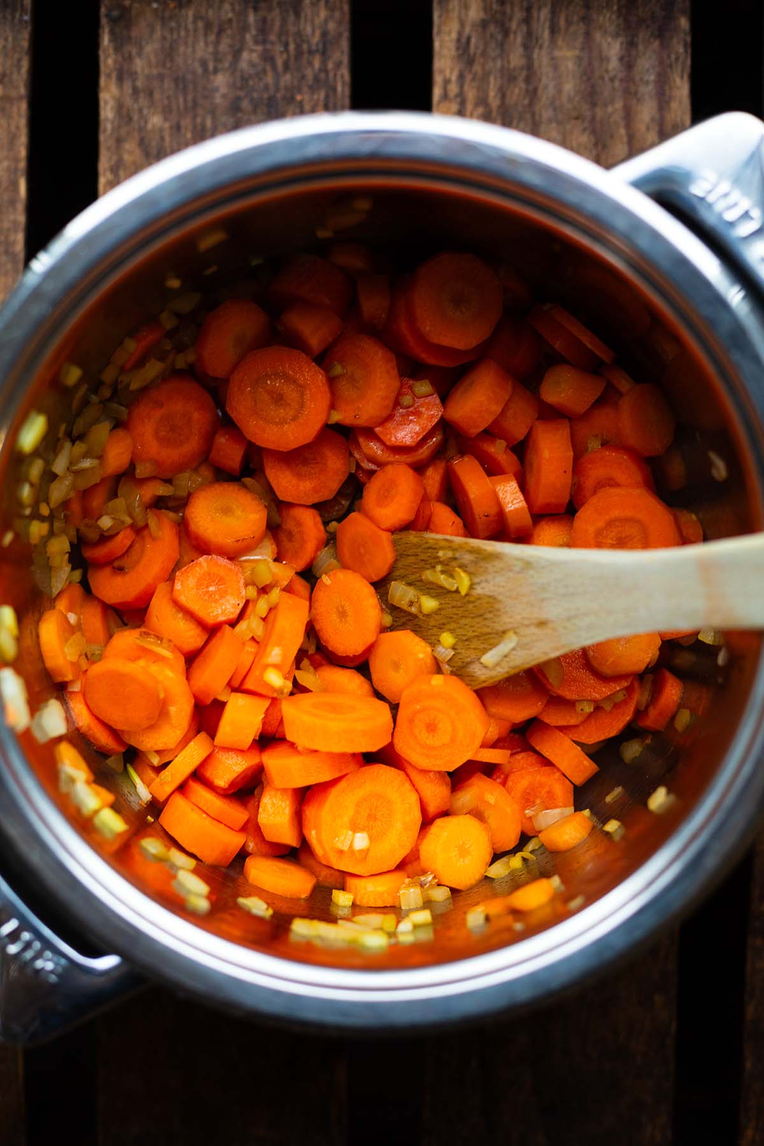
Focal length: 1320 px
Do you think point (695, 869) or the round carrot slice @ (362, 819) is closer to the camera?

point (695, 869)

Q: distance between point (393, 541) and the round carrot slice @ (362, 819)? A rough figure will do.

about 73 mm

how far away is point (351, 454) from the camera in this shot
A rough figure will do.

about 355 mm

